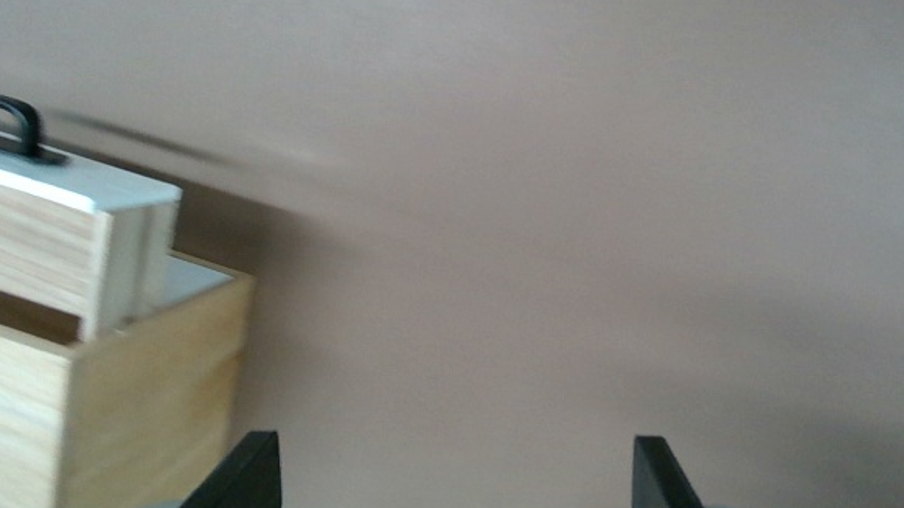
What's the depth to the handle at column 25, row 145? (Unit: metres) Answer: 0.398 m
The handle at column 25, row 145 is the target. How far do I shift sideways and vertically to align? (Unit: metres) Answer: left by 0.304 m / up by 0.088 m
